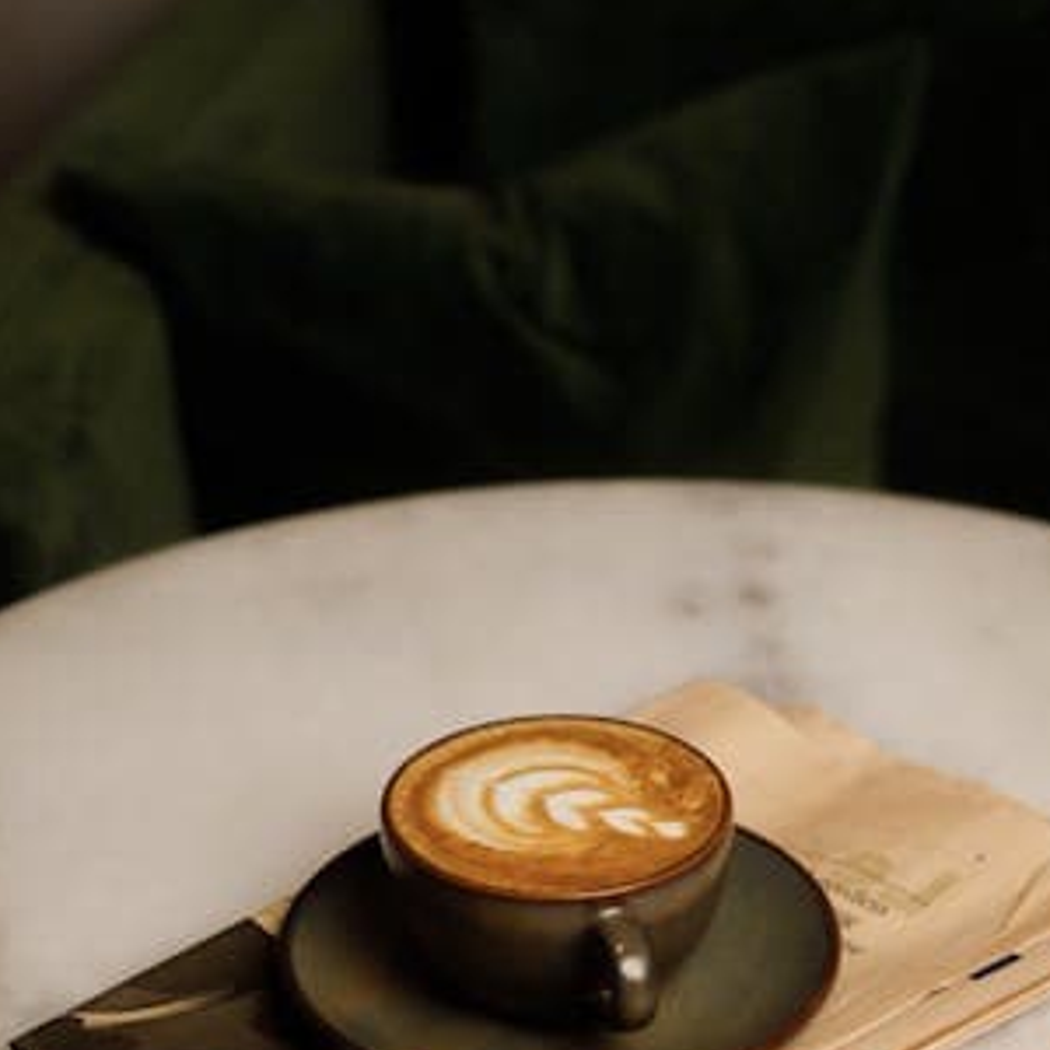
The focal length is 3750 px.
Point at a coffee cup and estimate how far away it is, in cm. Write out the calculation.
Pixel: (558, 866)
Endpoints: (390, 869), (729, 855)
Apparent span = √((729 − 390)² + (869 − 855)²) = 339 px
Real span ≈ 9.5 cm
Depth = focal length × real span / apparent span = 3750 × 9.5 / 339 = 105.1 cm
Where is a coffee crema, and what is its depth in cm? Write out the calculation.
Pixel: (558, 806)
Endpoints: (383, 810), (729, 803)
Apparent span = √((729 − 383)² + (810 − 803)²) = 346 px
Real span ≈ 10.0 cm
Depth = focal length × real span / apparent span = 3750 × 10.0 / 346 = 108.4 cm
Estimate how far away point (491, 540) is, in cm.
138.0
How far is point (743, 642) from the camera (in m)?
1.299
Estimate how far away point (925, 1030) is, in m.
1.056
